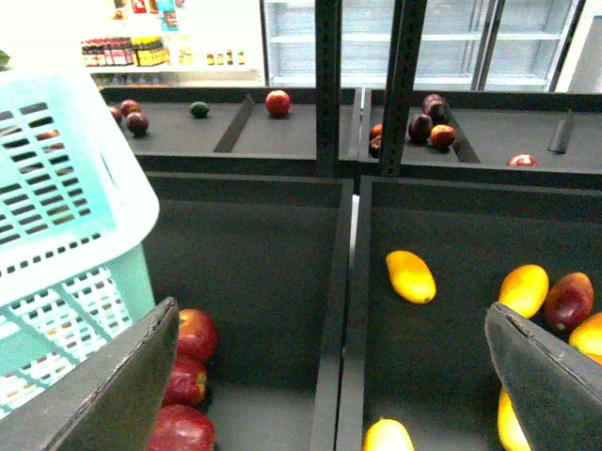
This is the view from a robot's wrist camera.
| farther one between the basket seen at (56, 216) and the red-green mango seen at (569, 301) | The red-green mango. |
| estimated width of the apple seen at (277, 102) | 0.098 m. |
| depth at the apple seen at (277, 102) | 1.377 m. |
| camera range to the avocado seen at (199, 110) | 1.419 m. |
